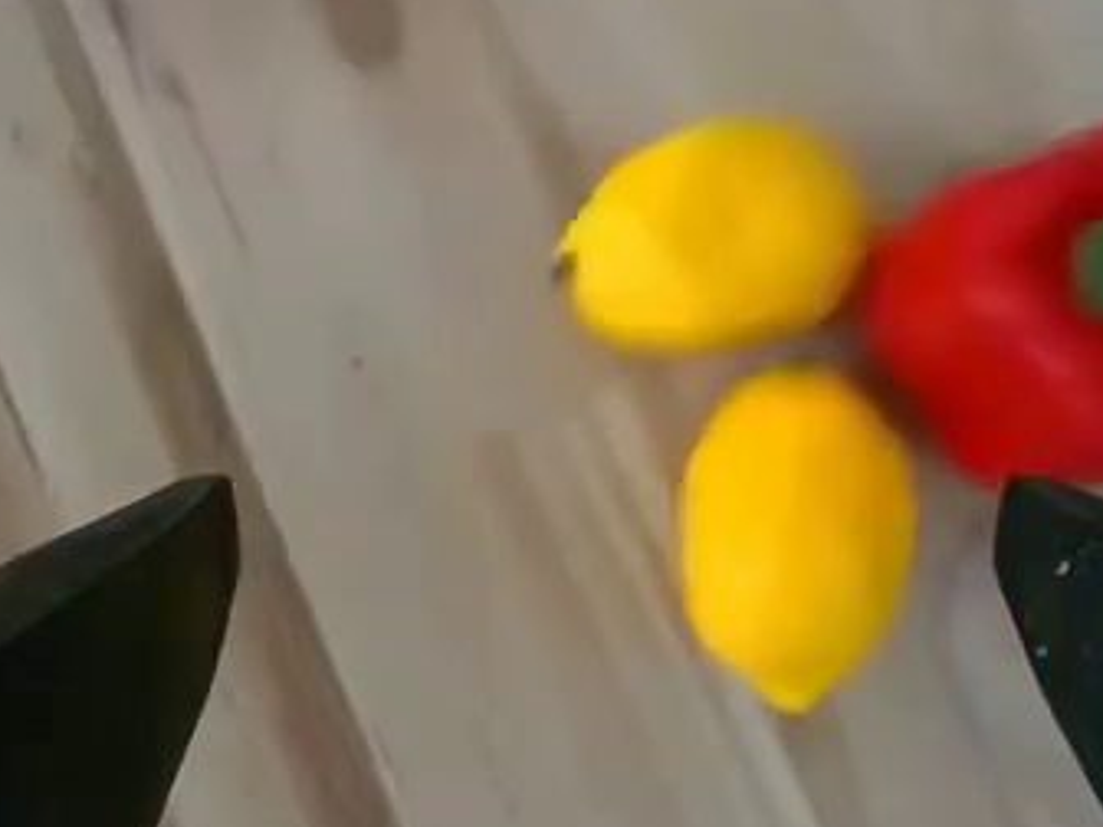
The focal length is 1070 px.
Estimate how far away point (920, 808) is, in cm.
25.3
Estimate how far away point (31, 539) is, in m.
0.240
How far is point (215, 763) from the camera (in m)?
0.239
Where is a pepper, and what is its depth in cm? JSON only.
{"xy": [1098, 306], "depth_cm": 19.0}
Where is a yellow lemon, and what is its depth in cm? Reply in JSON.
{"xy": [799, 513], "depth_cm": 21.1}
